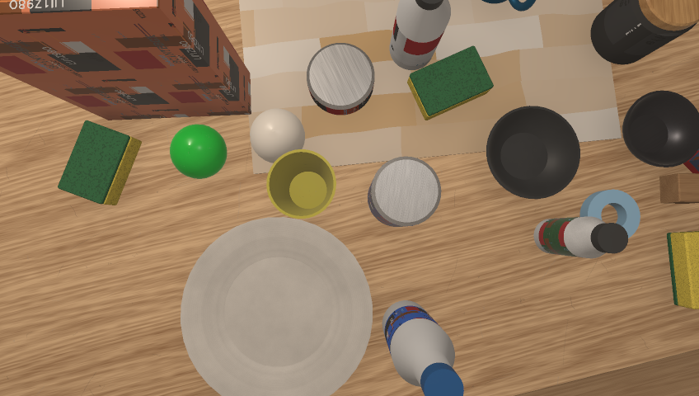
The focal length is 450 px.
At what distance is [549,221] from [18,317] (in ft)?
2.222

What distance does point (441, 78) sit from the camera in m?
0.555

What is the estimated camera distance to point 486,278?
56.9cm

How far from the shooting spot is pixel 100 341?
56.5 centimetres

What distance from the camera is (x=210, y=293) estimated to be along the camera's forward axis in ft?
1.832

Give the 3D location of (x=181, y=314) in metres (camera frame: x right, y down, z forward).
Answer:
(-0.207, 0.144, 0.550)

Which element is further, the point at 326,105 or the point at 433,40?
the point at 326,105

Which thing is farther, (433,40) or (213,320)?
(213,320)

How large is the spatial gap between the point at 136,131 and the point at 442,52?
0.414 metres

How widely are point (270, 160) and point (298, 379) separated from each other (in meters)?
0.271

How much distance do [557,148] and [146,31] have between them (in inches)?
18.91

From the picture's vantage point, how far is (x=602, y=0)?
1.950ft

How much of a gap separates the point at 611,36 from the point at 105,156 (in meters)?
0.633

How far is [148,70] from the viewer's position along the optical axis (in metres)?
0.414

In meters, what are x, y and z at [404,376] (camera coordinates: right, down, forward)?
(0.051, 0.166, 0.416)

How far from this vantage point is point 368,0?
1.944ft

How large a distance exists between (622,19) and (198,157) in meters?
0.517

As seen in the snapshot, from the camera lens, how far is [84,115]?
585mm

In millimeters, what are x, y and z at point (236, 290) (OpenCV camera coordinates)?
(-143, 117, 565)

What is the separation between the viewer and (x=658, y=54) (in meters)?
0.589

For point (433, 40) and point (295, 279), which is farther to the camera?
point (295, 279)
